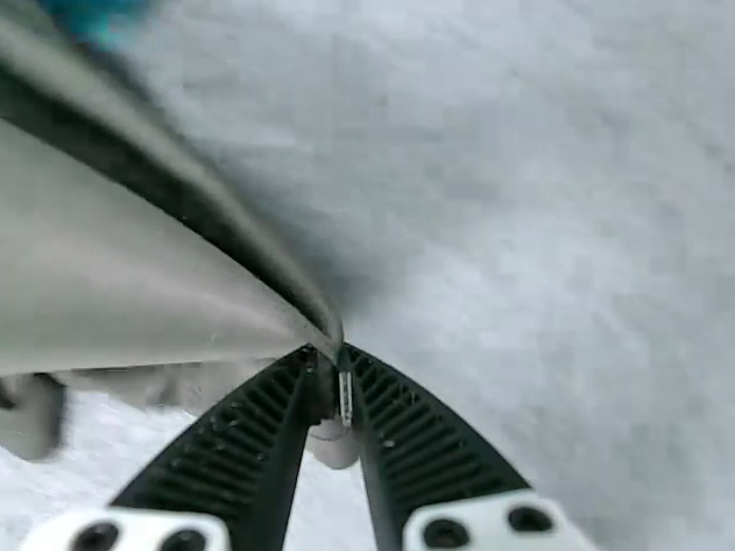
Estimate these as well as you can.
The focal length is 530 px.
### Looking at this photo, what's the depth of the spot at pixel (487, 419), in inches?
9.9 inches.

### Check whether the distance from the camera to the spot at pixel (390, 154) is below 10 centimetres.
No.

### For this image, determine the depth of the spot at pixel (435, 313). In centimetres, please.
23.7 centimetres.

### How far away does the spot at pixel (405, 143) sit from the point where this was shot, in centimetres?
21.4 centimetres.

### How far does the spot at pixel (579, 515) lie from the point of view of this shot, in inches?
10.5 inches.

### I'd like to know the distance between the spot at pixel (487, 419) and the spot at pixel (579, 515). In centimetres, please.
7.2 centimetres.

